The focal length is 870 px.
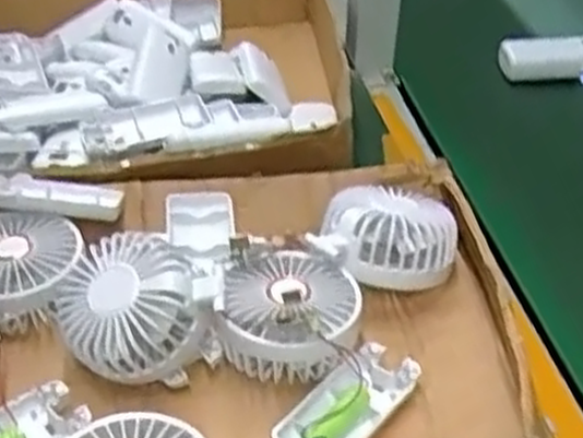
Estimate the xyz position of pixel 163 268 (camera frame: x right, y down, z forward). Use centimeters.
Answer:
(-7.4, 2.9, 50.0)

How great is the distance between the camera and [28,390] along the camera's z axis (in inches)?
19.72

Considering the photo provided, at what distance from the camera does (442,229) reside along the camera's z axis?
550 millimetres

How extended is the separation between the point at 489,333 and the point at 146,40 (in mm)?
379

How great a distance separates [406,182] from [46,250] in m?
0.249

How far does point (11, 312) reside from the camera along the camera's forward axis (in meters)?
0.539

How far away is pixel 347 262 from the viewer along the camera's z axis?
1.768 ft

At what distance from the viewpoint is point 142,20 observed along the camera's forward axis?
2.698ft

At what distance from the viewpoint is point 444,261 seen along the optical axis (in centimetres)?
55.5

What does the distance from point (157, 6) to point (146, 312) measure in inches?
17.15

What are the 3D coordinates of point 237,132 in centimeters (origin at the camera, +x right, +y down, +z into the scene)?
(-4.0, -6.2, 64.8)

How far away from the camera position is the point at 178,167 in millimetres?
639

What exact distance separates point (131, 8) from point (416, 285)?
0.443m

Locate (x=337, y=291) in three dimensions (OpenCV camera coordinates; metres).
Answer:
(0.028, 0.044, 0.523)

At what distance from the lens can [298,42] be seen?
908 millimetres

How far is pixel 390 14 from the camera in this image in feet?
2.649
